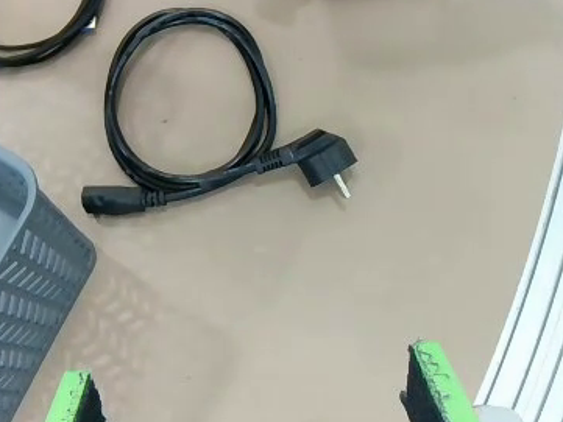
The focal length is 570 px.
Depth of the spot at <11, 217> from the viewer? 40.3 cm.
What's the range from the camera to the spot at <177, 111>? Approximately 42.9 cm.
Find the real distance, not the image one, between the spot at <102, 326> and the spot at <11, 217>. ~11.5 cm
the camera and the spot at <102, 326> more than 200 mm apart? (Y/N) Y
